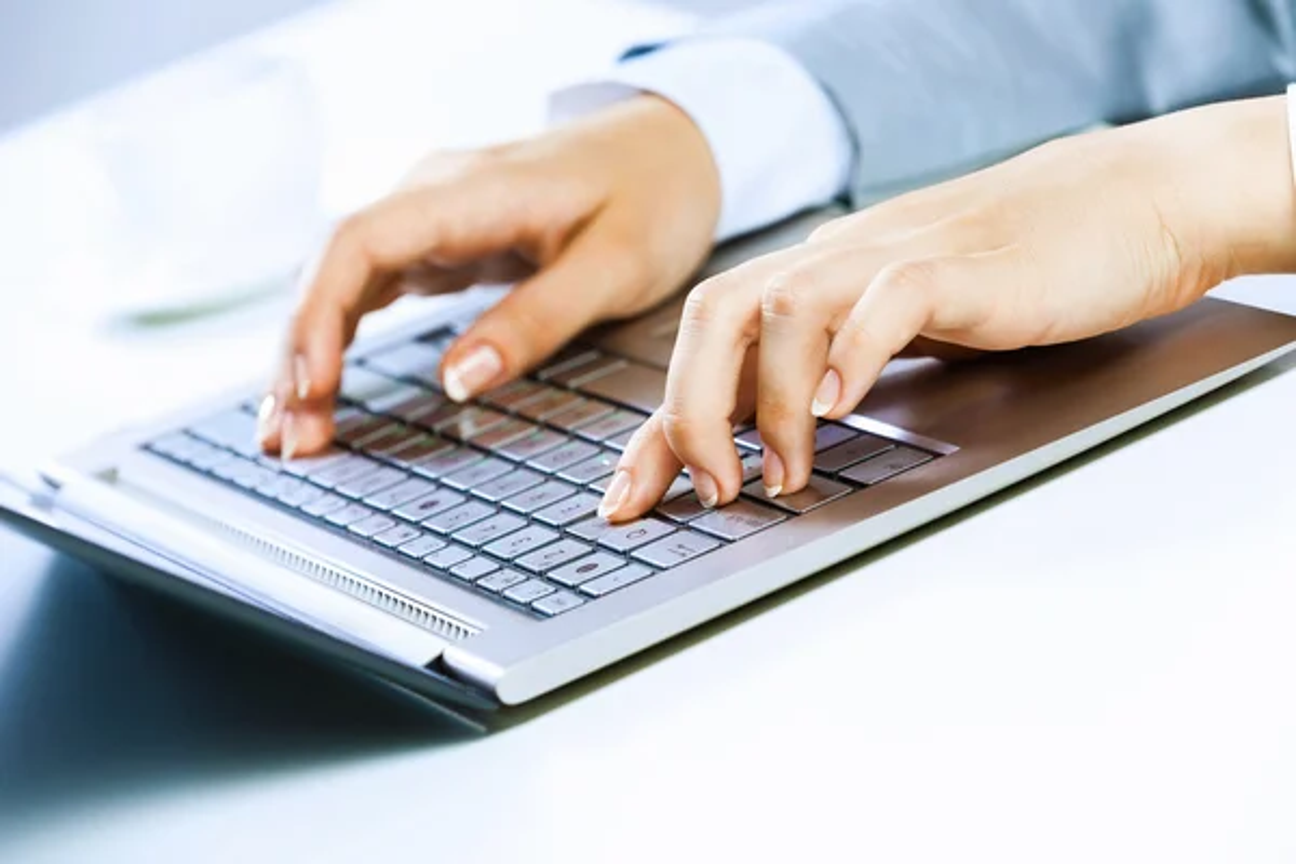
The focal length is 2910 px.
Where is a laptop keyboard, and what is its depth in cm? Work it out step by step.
Location: (517, 478)
Opposite edges: (147, 446), (932, 459)
Span in the image = sqrt((932 - 147)**2 + (459 - 446)**2) = 785 px
Real span ~ 23.2 cm
Distance = focal length * real span / span in the image = 2910 * 23.2 / 785 = 86.0 cm
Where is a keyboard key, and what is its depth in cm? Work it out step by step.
Location: (804, 495)
Opposite edges: (744, 493), (849, 491)
Span in the image = sqrt((849 - 744)**2 + (493 - 491)**2) = 105 px
Real span ~ 2.9 cm
Distance = focal length * real span / span in the image = 2910 * 2.9 / 105 = 80.4 cm
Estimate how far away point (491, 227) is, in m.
1.01
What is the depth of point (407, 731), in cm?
75.9
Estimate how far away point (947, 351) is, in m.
0.89
